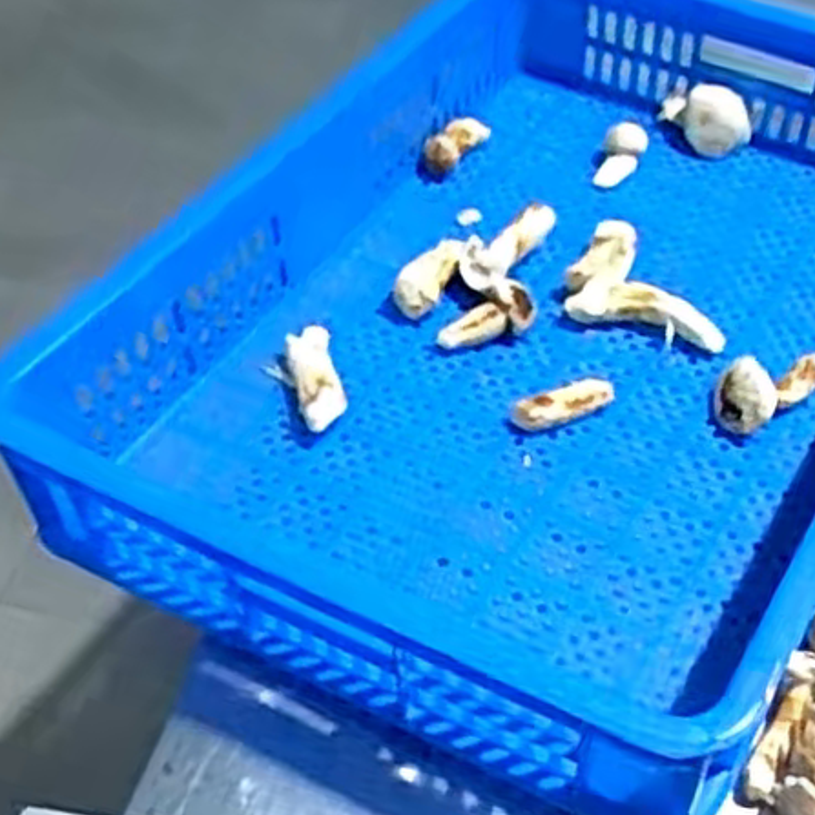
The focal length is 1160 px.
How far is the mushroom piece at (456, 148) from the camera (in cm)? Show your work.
Endpoints: (427, 172), (485, 124)
Physical size ~ 5.6 cm
Size in pixels = sqrt((485 - 427)**2 + (172 - 124)**2) = 75 px
Distance from the camera = focal length * physical size / size in pixels = 1160 * 5.6 / 75 = 86.6 cm
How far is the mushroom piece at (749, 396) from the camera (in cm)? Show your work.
Endpoints: (743, 355), (743, 437)
Physical size ~ 4.9 cm
Size in pixels = 437 - 355 = 82 px
Distance from the camera = focal length * physical size / size in pixels = 1160 * 4.9 / 82 = 69.3 cm
